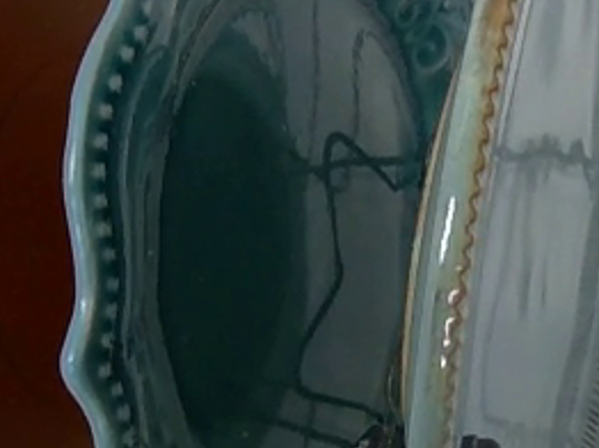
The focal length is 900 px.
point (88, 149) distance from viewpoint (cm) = 14.6
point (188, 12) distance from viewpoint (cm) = 16.7
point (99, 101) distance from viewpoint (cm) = 14.8
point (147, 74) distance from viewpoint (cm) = 15.2
